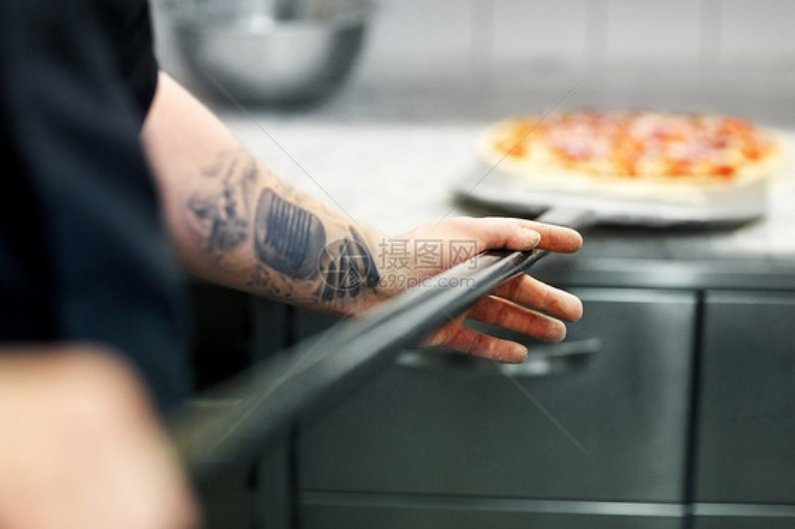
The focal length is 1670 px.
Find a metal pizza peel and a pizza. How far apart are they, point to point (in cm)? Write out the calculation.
Metal pizza peel: pixel (613, 205), depth ~ 169.1 cm
Pizza: pixel (634, 153), depth ~ 184.7 cm
Difference in the image plane ~ 7.7 cm
Depth difference = 184.7 - 169.1 = 15.6 cm
Straight-line distance = sqrt(difference in the image plane**2 + depth difference**2) = sqrt(7.7**2 + 15.6**2) = 17.4 cm
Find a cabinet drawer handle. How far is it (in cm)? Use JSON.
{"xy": [528, 368], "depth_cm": 146.2}
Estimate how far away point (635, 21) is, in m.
2.394
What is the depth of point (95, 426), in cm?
80.2
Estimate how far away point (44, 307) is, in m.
0.948
